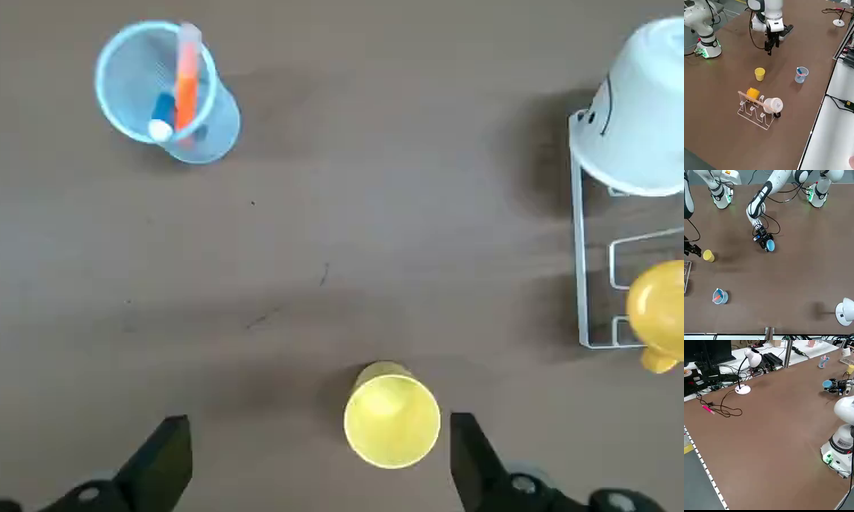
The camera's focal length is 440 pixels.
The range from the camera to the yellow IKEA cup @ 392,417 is 393mm.
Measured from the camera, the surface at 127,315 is 429mm away.
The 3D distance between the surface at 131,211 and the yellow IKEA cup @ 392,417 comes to 313mm.
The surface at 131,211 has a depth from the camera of 427mm.
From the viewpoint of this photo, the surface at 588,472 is 422mm away.
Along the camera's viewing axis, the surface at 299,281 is 425mm out.
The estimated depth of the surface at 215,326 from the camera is 428mm.
